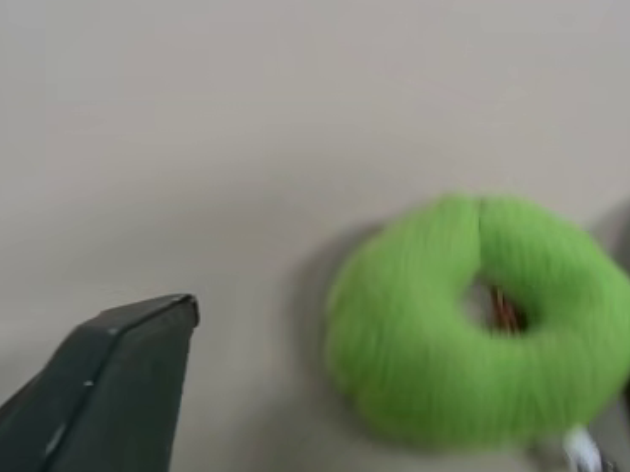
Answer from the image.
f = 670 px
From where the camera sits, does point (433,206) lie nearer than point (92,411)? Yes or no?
No
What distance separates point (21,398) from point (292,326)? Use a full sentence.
Between point (21,398) and point (292,326), the distance is 0.072 meters.
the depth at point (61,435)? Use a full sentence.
Looking through the camera, point (61,435) is about 0.063 meters away.
